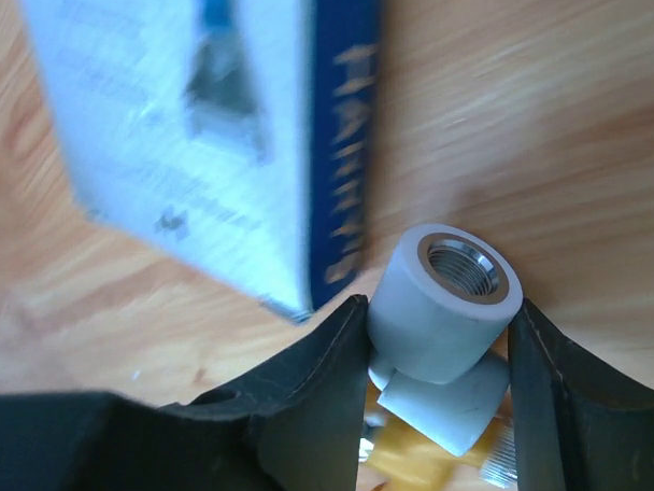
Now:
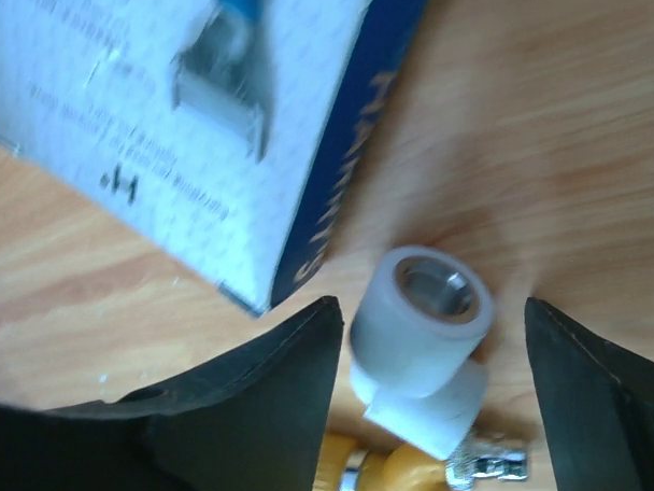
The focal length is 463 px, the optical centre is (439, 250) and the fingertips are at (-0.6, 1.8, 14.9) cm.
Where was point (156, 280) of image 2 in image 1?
[166, 285]
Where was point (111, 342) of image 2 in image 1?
[138, 343]
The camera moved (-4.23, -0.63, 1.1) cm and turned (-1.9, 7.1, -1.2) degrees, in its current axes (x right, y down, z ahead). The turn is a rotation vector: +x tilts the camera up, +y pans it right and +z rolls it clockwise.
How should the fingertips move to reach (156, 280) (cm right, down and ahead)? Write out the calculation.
In image 1: (166, 285)
Lens distortion: small
Without the rotation = (166, 285) rotated by (1.9, -7.1, 1.2) degrees = (82, 265)
Shift in x = 82 − 156 = -74 px
Pixels from centre = 82 − 439 = -357 px
Depth = (focal length × move right − pixels from centre × move ahead) ÷ shift = (463 × (-4.23) − (-357) × 1.1) ÷ (-74) = (-1958.49 − (-392.7)) ÷ (-74) = -1565.79 ÷ (-74) = 21.2 cm
Right of the camera = (x − centre x) × depth ÷ focal length = (156 − 439) × 21.2 ÷ 463 = -13.0 cm
Down from the camera = (y − centre y) × depth ÷ focal length = (280 − 250) × 21.2 ÷ 463 = 1.4 cm
From the fingertips = (right, down, depth) − fingertips = (-13.0, 1.4, 21.2) − (-0.6, 1.8, 14.9) = (-12.4, -0.4, 6.3) cm
Between the fingers? no
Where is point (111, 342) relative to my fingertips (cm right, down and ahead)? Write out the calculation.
In image 1: (138, 343)
Lens distortion: small
Without the rotation = (138, 343) rotated by (1.9, -7.1, 1.2) degrees = (49, 328)
Shift in x = 49 − 111 = -62 px
Pixels from centre = 49 − 439 = -390 px
Depth = (focal length × move right − pixels from centre × move ahead) ÷ shift = (463 × (-4.23) − (-390) × 1.1) ÷ (-62) = (-1958.49 − (-429)) ÷ (-62) = -1529.49 ÷ (-62) = 24.7 cm
Right of the camera ≈ -17.7 cm
Down from the camera ≈ 5.0 cm
From the fingertips = (right, down, depth) − fingertips = (-17.7, 5.0, 24.7) − (-0.6, 1.8, 14.9) = (-17.1, 3.2, 9.8) cm
Between the fingers? no
